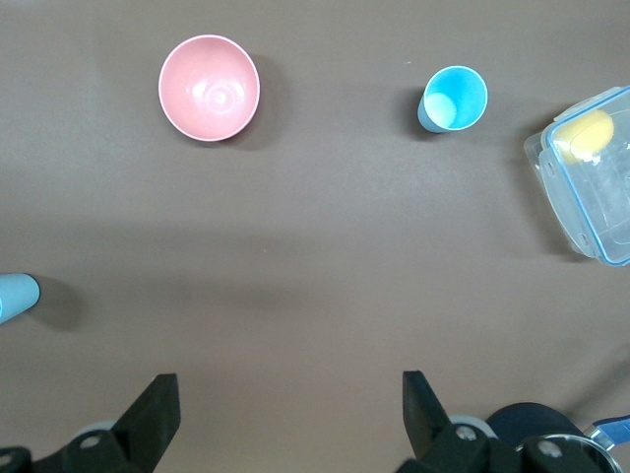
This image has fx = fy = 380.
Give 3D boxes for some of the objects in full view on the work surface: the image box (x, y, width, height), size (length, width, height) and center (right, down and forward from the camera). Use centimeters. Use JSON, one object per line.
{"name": "blue cup", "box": [417, 65, 71, 68], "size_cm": [7.9, 7.6, 7.0], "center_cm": [17.3, -17.5, 50.1]}
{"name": "pink bowl", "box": [158, 34, 102, 107], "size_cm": [12.9, 12.7, 4.9], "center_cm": [-13.9, -19.9, 52.3]}

